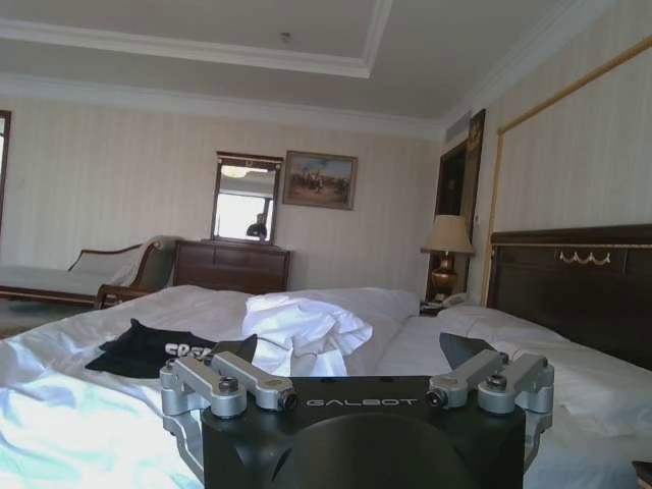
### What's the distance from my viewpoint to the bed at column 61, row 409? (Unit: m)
It's 0.844 m away.

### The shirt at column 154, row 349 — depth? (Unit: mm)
I'd say 1145 mm.

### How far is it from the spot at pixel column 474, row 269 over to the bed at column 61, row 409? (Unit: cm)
Best guess: 292.5 cm.

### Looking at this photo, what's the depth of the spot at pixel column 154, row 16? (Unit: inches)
It's 118.7 in away.

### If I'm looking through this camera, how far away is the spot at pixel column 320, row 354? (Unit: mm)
It's about 956 mm away.

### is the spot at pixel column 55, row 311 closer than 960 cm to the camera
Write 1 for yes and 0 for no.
1

